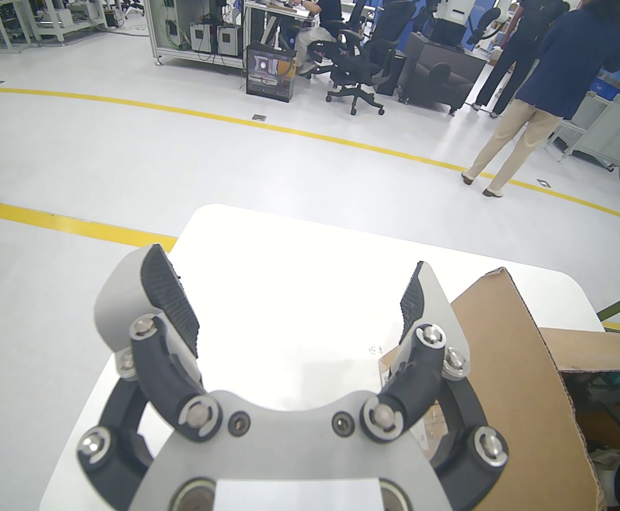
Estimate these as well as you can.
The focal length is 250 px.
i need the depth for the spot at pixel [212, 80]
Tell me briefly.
The estimated depth of the spot at pixel [212, 80] from the camera is 250cm.

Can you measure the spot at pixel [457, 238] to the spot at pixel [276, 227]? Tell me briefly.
Going straight from the spot at pixel [457, 238] to the spot at pixel [276, 227] covers 147cm.

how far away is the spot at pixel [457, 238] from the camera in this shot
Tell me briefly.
The z-distance from the camera to the spot at pixel [457, 238] is 161cm.

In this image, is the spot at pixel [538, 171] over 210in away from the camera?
No

